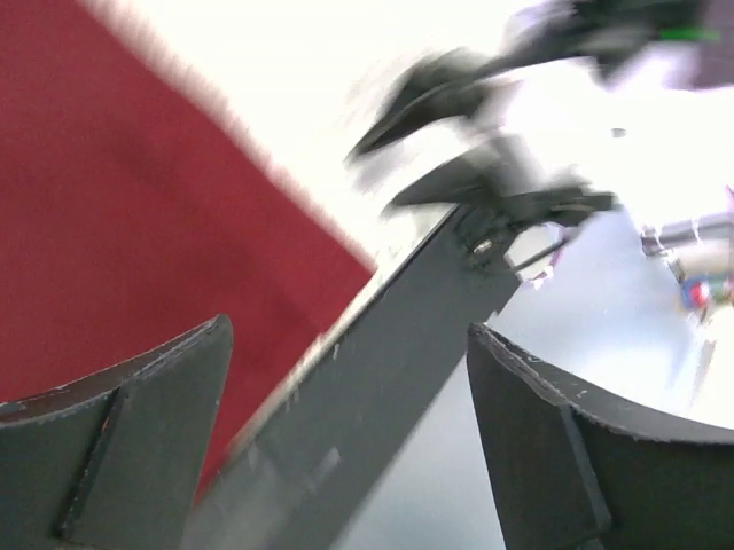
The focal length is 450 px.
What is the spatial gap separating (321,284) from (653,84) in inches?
10.94

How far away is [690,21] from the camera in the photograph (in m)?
0.244

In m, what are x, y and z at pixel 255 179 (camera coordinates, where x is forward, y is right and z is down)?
(0.375, -0.092, -0.083)

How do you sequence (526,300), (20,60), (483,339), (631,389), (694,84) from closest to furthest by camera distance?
(483,339) → (694,84) → (20,60) → (526,300) → (631,389)

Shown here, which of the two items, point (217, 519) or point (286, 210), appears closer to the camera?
point (217, 519)

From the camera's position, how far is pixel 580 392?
0.288ft

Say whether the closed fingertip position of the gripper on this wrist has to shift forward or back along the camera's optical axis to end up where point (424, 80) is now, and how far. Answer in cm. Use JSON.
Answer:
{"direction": "forward", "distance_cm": 14.7}

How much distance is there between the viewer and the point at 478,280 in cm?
51.0

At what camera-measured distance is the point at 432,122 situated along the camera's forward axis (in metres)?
0.280

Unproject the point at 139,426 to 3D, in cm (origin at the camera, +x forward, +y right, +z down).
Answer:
(9.0, -4.6, 3.0)

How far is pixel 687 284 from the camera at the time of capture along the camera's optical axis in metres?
0.775

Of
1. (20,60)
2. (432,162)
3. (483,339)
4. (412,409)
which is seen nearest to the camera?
(483,339)

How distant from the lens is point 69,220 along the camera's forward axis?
0.297m

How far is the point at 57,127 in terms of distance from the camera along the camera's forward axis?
299 millimetres

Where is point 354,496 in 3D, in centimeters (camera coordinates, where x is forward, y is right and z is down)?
(38.7, -0.9, 19.0)

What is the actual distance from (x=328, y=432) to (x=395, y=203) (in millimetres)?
200

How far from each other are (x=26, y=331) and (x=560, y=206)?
461 mm

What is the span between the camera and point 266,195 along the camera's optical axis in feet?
1.242

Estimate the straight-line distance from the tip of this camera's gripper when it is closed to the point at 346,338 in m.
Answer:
0.261

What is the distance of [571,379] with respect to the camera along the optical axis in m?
0.095

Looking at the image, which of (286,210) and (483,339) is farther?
(286,210)

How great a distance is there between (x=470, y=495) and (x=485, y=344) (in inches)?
15.87

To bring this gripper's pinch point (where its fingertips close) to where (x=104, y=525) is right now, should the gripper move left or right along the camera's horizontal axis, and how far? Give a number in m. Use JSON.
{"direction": "left", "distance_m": 0.041}

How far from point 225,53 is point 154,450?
368 mm

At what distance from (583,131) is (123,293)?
0.300m

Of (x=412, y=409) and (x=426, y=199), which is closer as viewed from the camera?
(x=426, y=199)

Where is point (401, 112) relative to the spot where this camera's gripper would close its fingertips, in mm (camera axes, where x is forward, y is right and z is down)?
(145, 30, -126)
